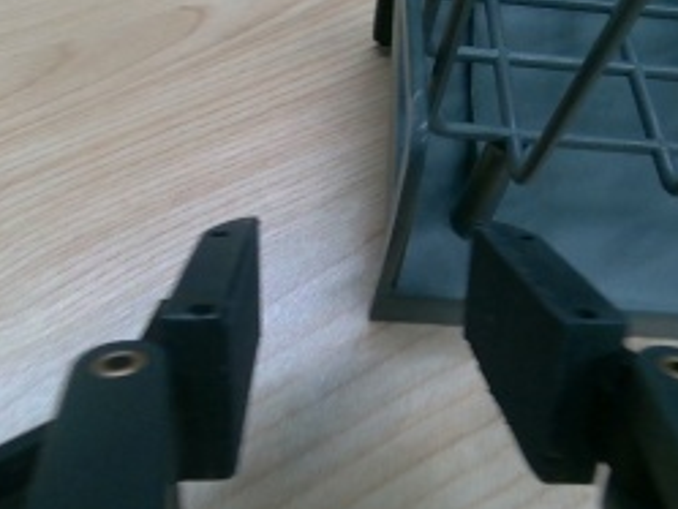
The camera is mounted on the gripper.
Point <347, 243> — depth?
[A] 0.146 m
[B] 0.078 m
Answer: A
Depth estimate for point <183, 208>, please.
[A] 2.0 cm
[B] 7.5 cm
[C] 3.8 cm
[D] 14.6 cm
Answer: D
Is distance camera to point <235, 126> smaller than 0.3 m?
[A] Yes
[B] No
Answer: A
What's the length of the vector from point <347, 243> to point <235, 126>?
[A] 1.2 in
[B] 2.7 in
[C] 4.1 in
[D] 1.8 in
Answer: D
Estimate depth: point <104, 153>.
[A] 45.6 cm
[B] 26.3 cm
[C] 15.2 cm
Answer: C
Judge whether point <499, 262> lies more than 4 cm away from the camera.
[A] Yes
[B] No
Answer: A
